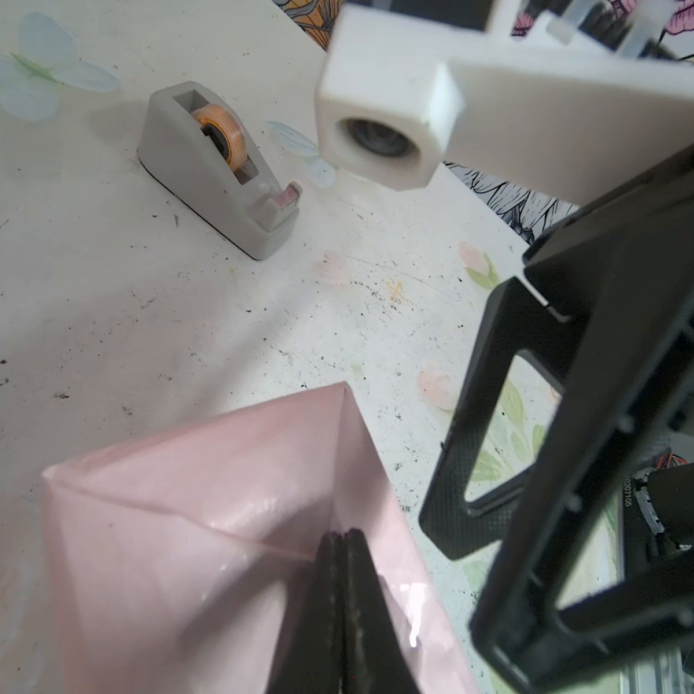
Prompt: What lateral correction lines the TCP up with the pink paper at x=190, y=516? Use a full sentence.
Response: The left/right gap between the gripper fingers and the pink paper at x=190, y=516 measures 3.3 centimeters to the left.

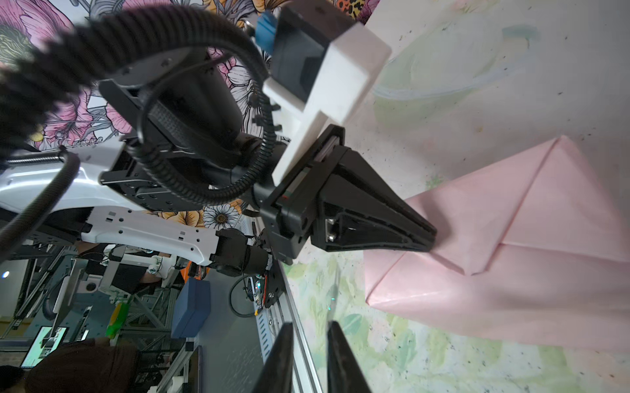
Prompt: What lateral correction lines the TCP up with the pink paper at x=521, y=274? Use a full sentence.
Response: The left/right gap between the gripper fingers and the pink paper at x=521, y=274 measures 11.1 centimeters to the right.

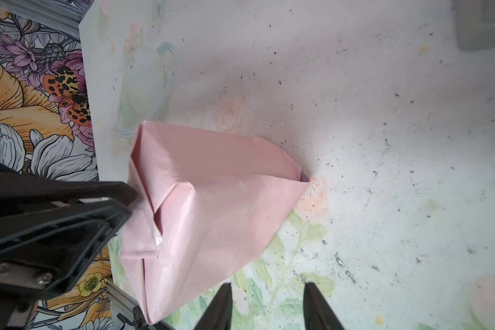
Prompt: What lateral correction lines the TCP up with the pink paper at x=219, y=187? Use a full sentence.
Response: The left/right gap between the gripper fingers and the pink paper at x=219, y=187 measures 3.0 centimeters to the left.

